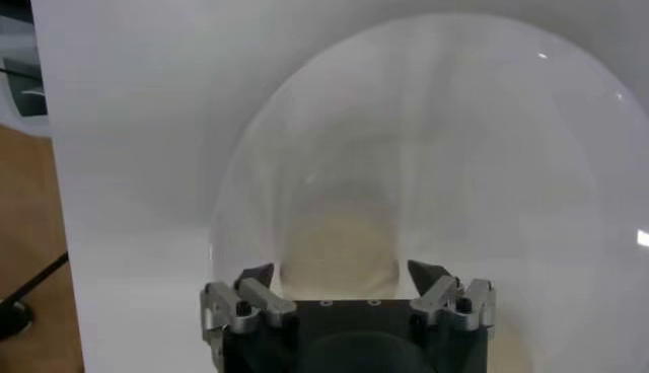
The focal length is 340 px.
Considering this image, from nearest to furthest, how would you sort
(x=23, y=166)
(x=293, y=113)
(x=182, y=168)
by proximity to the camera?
(x=293, y=113)
(x=182, y=168)
(x=23, y=166)

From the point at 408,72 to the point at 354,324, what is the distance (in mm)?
156

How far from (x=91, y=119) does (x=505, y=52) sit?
27.9 cm

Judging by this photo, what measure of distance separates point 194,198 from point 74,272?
10.4 cm

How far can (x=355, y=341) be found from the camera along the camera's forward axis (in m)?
0.13

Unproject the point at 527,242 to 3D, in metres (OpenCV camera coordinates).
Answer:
(0.144, 0.036, 0.238)

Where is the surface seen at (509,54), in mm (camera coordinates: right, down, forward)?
(116, -88, 210)

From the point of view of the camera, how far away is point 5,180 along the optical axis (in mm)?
936

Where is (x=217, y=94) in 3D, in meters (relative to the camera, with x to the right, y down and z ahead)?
(-0.075, -0.067, 0.228)

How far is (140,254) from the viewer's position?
9.42 inches

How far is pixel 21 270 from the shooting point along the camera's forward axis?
0.97 m

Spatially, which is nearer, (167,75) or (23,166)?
(167,75)

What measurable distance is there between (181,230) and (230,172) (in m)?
0.06

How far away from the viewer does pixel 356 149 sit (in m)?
0.23

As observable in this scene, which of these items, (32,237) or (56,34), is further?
(32,237)

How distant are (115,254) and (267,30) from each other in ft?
0.63

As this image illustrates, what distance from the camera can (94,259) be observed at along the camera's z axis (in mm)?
239

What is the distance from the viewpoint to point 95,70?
226mm

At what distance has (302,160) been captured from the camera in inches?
8.79

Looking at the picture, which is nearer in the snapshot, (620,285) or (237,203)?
(237,203)

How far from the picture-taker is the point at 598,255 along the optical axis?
0.778 feet

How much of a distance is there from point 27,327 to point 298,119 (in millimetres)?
1244

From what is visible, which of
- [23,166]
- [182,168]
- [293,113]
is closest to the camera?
[293,113]
